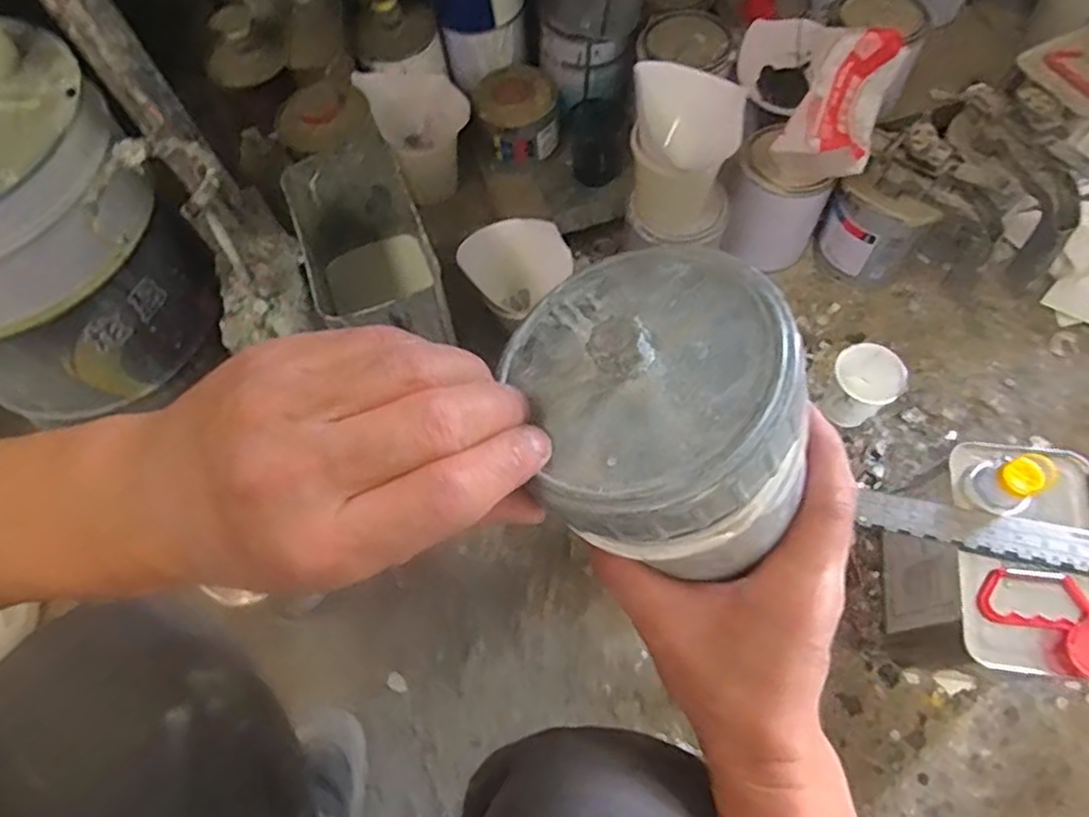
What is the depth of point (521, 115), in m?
0.795
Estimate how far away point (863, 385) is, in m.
0.696
